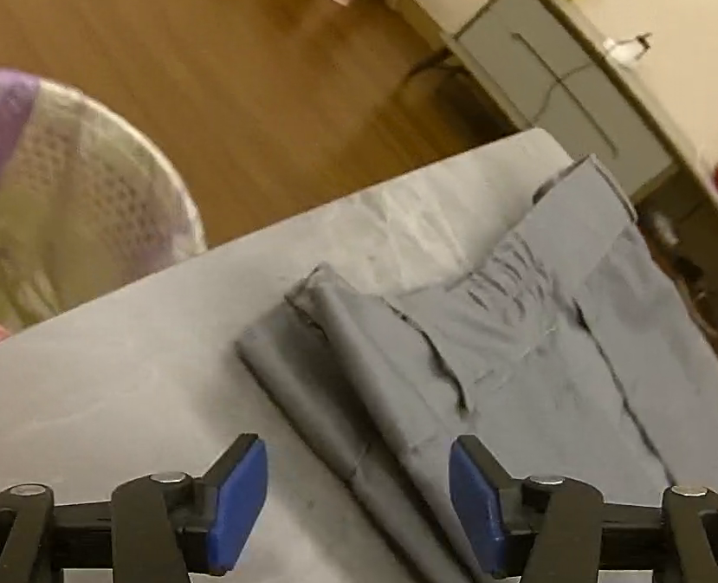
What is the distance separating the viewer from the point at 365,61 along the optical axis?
5.581ft

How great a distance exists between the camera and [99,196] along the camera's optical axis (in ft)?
1.811

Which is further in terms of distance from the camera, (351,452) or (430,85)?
(430,85)

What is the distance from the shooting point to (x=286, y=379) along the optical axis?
0.215 metres

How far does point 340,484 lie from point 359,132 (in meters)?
1.307

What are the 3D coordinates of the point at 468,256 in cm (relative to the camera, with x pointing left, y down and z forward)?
(-6.2, -2.0, 36.2)

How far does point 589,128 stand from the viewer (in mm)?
1658

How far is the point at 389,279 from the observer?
0.304 metres

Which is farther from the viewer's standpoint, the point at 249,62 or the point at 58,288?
the point at 249,62

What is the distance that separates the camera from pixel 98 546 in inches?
3.29

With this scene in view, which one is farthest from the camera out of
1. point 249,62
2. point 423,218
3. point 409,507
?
point 249,62

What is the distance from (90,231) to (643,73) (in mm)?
1820

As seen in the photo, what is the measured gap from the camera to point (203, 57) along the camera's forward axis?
48.77 inches

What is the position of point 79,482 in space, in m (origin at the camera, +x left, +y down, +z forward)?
(0.076, 0.051, 0.159)

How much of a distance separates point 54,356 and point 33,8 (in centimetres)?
112.8

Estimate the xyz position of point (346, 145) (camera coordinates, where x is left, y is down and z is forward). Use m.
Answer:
(0.028, -0.318, 1.386)

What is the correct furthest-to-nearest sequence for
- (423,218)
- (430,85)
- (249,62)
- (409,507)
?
(430,85)
(249,62)
(423,218)
(409,507)

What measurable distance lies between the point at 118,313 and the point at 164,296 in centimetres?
2.0

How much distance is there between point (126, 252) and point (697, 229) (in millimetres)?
1764

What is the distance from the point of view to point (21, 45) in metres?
0.948

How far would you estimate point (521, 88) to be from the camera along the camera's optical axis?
67.64 inches

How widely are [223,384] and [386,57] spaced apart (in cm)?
175.5

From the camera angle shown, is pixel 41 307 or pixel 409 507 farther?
pixel 41 307
